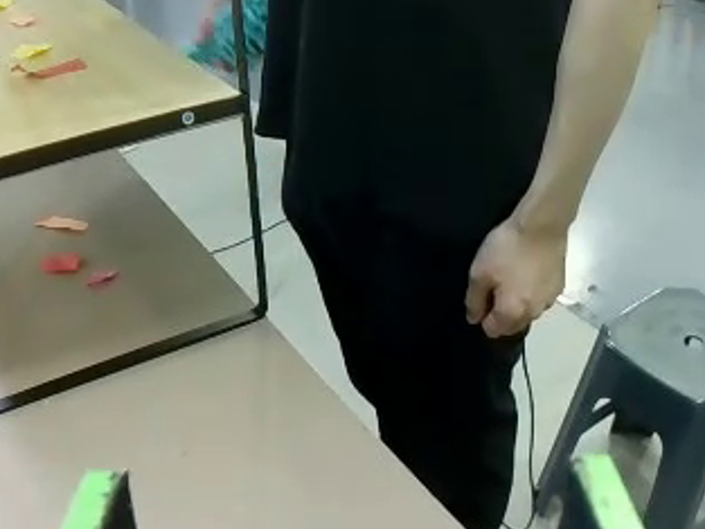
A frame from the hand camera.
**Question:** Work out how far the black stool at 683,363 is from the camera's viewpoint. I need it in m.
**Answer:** 1.130 metres

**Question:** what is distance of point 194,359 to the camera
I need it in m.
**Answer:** 0.514 metres

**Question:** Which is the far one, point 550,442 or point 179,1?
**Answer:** Point 179,1

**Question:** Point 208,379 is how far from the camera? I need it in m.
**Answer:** 0.498 metres

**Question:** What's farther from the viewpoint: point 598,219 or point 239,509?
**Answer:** Point 598,219

